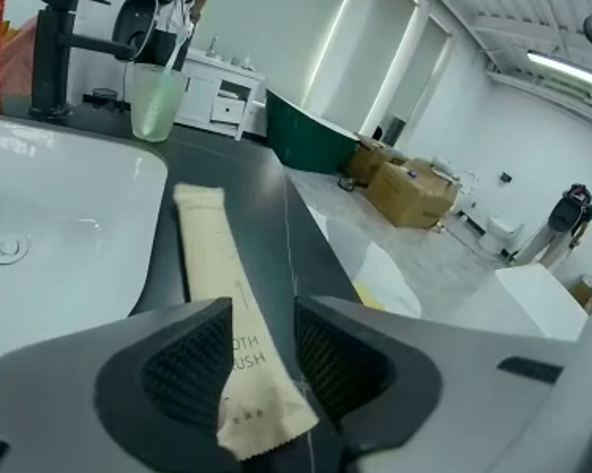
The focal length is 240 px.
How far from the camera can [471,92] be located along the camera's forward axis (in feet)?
10.649

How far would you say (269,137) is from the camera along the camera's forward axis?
2346 mm

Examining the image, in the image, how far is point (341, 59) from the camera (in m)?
2.390

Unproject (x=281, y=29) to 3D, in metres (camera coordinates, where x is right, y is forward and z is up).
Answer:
(-0.105, 2.028, 2.295)

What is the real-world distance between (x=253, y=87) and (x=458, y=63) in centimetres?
342.3

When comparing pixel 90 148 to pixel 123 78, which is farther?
pixel 123 78

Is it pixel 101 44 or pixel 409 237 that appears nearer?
pixel 101 44

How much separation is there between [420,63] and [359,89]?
3.788 ft

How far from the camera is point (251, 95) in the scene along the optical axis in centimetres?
189.7

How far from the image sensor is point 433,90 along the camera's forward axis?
299.9 centimetres

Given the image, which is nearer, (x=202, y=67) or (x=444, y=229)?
(x=202, y=67)

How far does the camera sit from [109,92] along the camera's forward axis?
1530 mm

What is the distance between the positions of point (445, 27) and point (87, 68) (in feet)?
15.323

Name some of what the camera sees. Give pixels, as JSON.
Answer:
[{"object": "packet", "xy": [220, 271]}]

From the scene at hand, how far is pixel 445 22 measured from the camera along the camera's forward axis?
2.285 meters

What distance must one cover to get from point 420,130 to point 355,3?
2.196m

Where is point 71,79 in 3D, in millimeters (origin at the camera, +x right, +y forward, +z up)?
(-1957, 1244, 1278)

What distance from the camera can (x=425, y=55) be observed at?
2.707m
